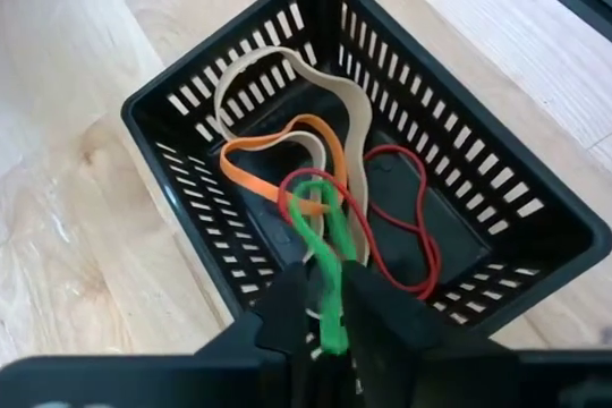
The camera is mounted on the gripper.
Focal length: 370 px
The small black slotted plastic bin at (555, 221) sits 0.08 m from the gripper's fingertips.
